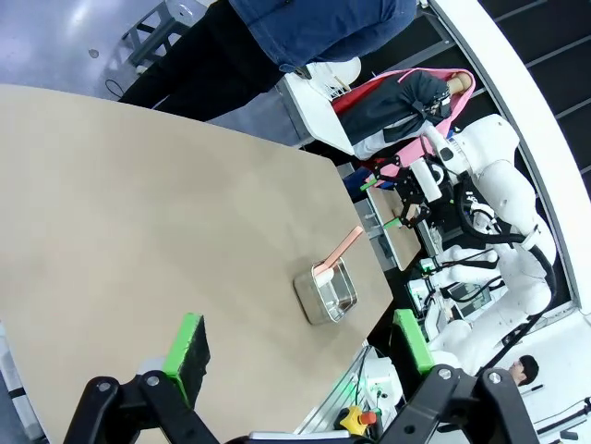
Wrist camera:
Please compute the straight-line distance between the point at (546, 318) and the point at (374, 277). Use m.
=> 4.263 metres
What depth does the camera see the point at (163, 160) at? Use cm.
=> 50.6 centimetres
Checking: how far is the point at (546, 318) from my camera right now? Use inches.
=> 143.8 inches
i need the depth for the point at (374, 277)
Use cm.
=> 113.3 centimetres
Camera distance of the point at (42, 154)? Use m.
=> 0.317 metres
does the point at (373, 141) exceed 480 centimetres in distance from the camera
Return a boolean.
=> False
